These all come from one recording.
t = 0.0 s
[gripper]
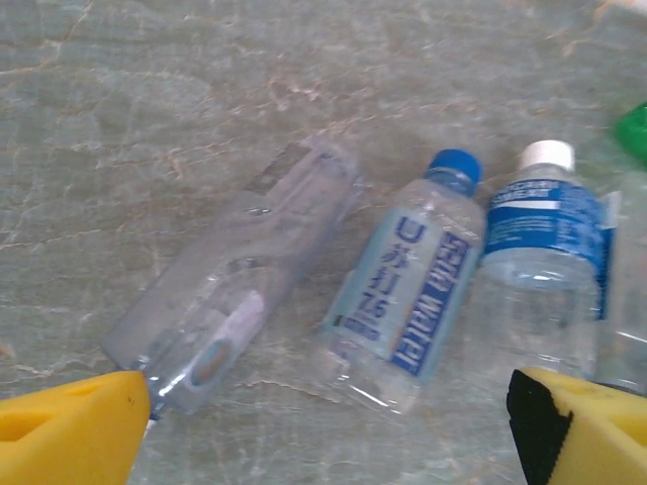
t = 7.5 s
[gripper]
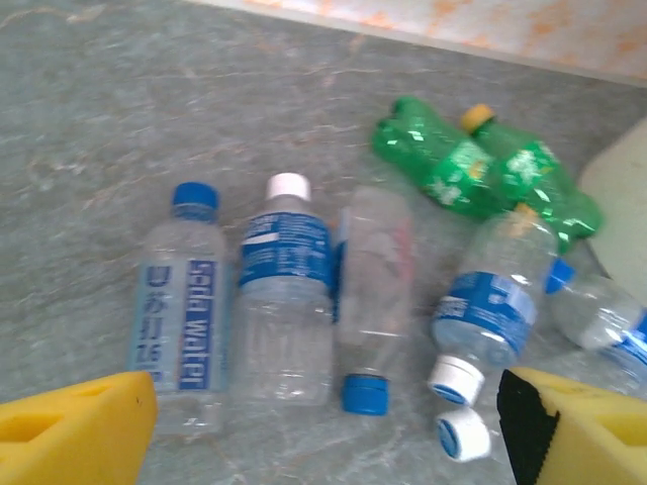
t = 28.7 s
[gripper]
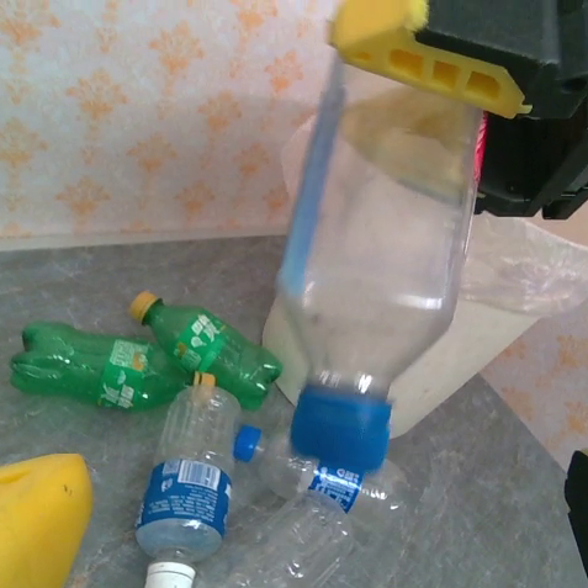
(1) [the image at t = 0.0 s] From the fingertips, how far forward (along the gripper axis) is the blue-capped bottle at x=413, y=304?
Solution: 88 millimeters
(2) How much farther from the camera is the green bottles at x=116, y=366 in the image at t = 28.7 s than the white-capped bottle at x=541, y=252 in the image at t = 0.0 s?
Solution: 184 millimeters
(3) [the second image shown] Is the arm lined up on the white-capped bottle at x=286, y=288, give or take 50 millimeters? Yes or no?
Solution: No
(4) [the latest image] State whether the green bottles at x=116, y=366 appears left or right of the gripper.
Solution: Left
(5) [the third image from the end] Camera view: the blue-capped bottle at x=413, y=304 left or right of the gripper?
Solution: Right
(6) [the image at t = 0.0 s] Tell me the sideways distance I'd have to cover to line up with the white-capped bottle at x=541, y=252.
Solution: Right 116 millimeters
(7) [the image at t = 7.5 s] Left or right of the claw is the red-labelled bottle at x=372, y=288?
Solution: Right
